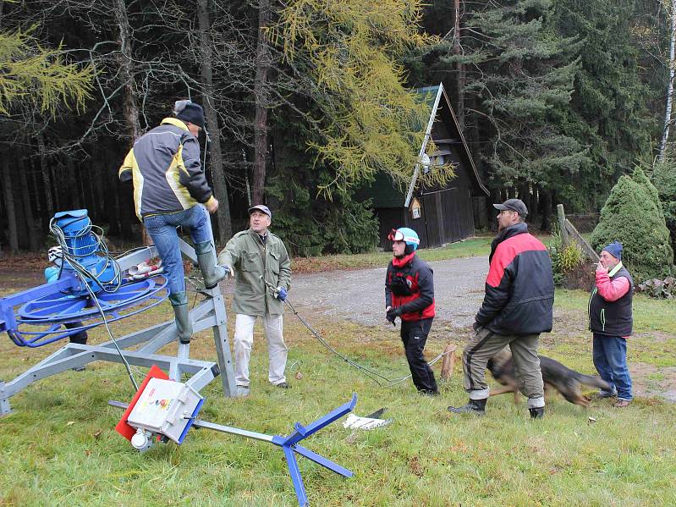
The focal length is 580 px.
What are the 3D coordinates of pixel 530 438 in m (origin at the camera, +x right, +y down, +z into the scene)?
(1.55, 1.49, 4.62)

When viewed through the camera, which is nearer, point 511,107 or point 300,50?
point 300,50

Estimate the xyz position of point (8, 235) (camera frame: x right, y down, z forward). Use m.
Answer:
(-15.42, -0.83, 27.00)

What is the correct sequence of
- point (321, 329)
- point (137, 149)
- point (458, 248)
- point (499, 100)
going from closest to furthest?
point (137, 149)
point (321, 329)
point (458, 248)
point (499, 100)

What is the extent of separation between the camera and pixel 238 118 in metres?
20.2

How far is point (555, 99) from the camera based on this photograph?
98.4 feet

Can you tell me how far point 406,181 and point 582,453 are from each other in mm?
15462

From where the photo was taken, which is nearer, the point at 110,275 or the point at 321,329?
the point at 110,275

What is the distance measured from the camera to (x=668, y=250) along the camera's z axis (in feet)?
47.3

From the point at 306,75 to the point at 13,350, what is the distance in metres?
13.1

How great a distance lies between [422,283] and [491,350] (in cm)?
99

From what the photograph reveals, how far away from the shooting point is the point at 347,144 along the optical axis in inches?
736

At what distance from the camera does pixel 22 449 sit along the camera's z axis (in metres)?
4.01

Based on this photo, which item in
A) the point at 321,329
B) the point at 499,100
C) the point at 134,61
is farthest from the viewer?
the point at 499,100

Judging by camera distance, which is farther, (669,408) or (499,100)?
(499,100)

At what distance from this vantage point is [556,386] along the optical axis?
6.05 meters

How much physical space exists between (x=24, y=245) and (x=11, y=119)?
1096cm

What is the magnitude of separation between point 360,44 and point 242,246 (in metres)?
12.3

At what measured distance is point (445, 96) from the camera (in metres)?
26.1

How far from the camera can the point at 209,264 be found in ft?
16.9

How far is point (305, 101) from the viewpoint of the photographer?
20.5 metres

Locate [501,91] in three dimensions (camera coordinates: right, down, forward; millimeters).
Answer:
(9342, -9245, 32930)

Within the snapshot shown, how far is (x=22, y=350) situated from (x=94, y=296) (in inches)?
204
